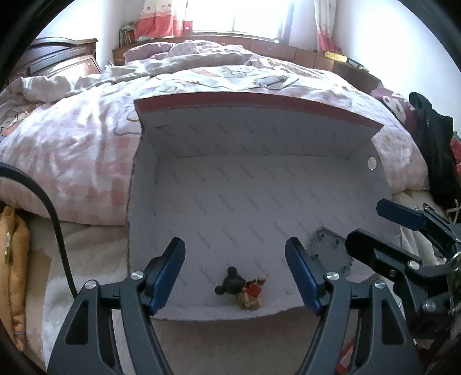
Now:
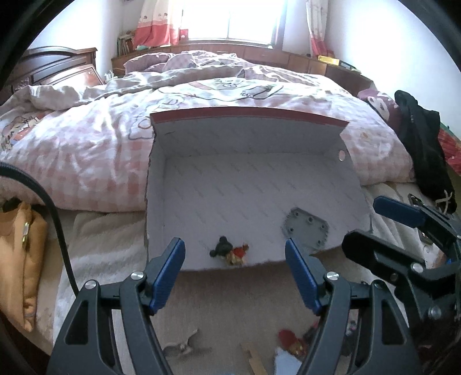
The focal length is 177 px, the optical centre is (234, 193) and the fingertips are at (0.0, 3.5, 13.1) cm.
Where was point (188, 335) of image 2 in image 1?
out of view
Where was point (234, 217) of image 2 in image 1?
[247, 240]
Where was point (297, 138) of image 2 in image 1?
[324, 139]
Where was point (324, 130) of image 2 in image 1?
[355, 131]
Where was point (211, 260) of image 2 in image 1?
[218, 300]
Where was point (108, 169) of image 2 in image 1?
[88, 172]
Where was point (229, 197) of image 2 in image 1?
[239, 212]
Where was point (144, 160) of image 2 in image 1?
[130, 161]
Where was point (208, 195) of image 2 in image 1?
[212, 209]
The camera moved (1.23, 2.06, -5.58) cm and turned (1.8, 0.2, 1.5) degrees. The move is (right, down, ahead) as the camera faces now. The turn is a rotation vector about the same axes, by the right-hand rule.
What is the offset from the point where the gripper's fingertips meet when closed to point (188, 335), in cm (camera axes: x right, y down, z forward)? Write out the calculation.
In image 1: out of view, so can't triangulate
Estimated depth ≈ 13.6 cm
Right of the camera ≈ -4.7 cm
Down from the camera ≈ 14.7 cm
Offset = (right, down, depth) - fingertips = (-4.7, 14.7, 13.6) - (0.0, 3.5, 13.1) = (-4.7, 11.2, 0.5) cm
Would the fingertips close on that exact spot? no
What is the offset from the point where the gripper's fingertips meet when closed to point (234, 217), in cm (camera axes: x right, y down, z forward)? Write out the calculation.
In image 1: (247, 240)
Lens distortion: small
With the camera's turn undone = (247, 240) rotated by (-1.8, -0.2, -1.5) degrees = (248, 246)
Parallax in y = 246 - 217 = 29 px
Pixels from centre = 246 - 193 = 53 px
Depth = (focal length · move down - pixels from centre · move ahead) / parallax = (177 · 2.06 - 53 · (-5.58)) / 29 = (364.62 - (-295.74)) / 29 = 660.36 / 29 = 22.8 cm
Right of the camera = (x - centre x) · depth / focal length = (234 - 234) · 22.8 / 177 = 0.0 cm
Down from the camera = (y - centre y) · depth / focal length = (217 - 193) · 22.8 / 177 = 3.1 cm
Offset = (right, down, depth) - fingertips = (0.0, 3.1, 22.8) - (0.0, 3.5, 13.1) = (0.0, -0.4, 9.7) cm
Would the fingertips close on that exact spot? no
